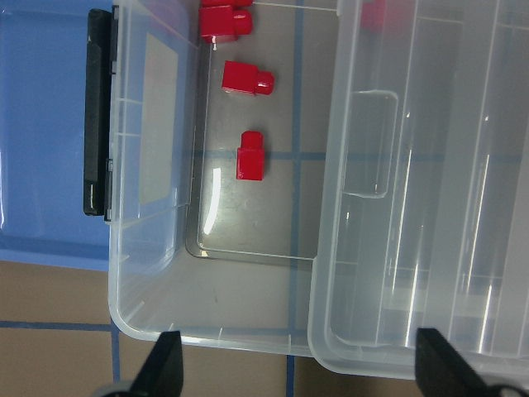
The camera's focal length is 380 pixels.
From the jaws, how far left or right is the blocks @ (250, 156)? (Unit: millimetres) left by 34 millimetres
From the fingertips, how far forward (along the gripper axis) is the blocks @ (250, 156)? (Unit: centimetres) 29.2 centimetres
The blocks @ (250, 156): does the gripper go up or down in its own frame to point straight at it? up
